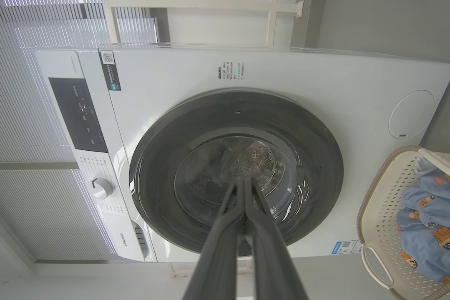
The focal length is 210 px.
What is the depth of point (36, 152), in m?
1.497
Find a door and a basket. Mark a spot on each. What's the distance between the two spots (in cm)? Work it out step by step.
Door: at (314, 137), depth ≈ 40.6 cm
Basket: at (373, 217), depth ≈ 53.2 cm
Offset in the image plane ≈ 28.1 cm
Depth offset = 53.2 − 40.6 = 12.6 cm
Straight-line distance = √(offset in the image plane² + depth offset²) = √(28.1² + 12.6²) = 30.8 cm
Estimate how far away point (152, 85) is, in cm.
38.1
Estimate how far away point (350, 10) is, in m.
0.778
